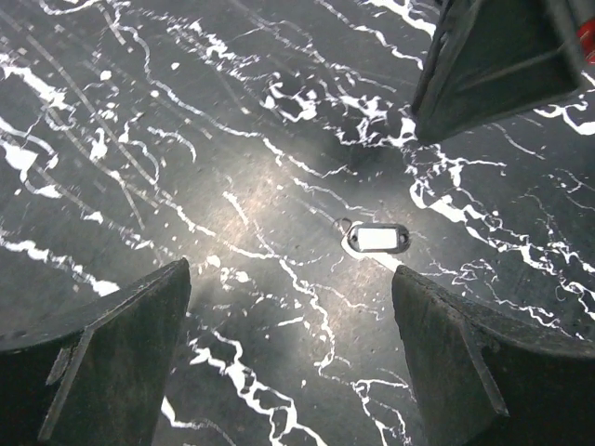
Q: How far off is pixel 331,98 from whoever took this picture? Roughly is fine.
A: 28 centimetres.
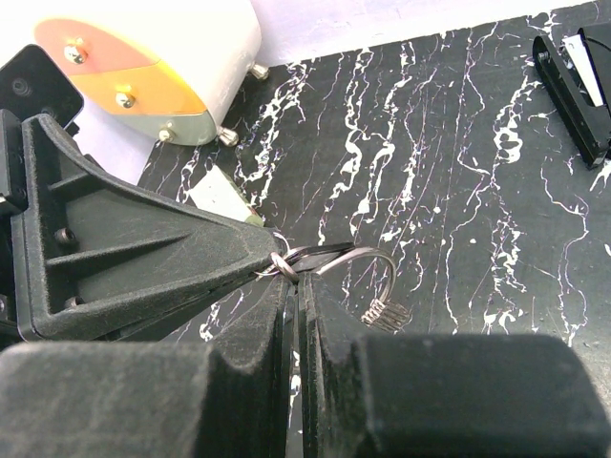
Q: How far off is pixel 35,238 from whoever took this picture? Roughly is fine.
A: 13 centimetres.
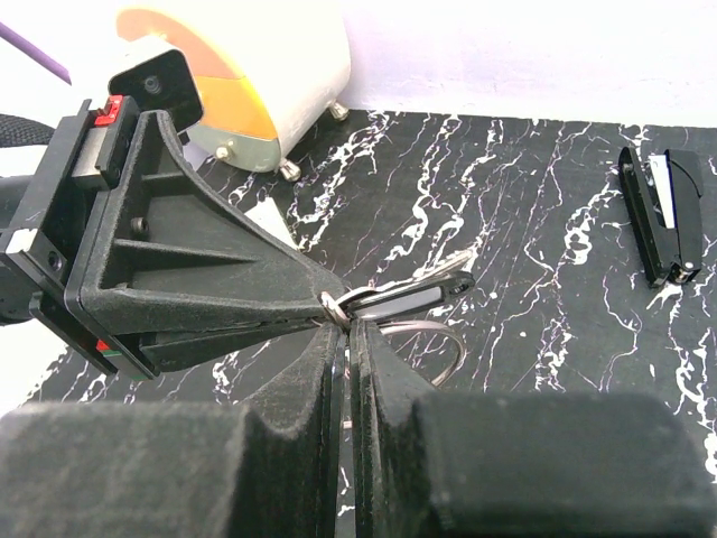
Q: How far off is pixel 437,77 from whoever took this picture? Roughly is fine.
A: 57 centimetres.
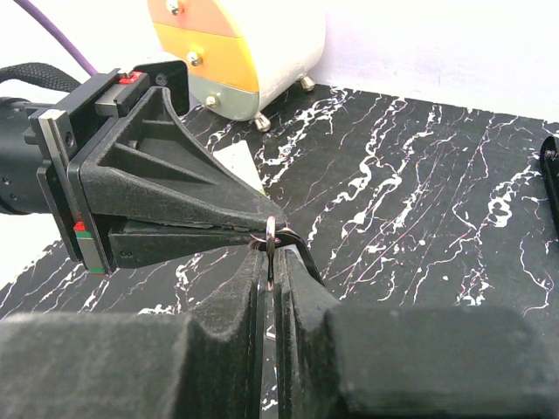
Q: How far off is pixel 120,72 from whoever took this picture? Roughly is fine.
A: 19 centimetres.
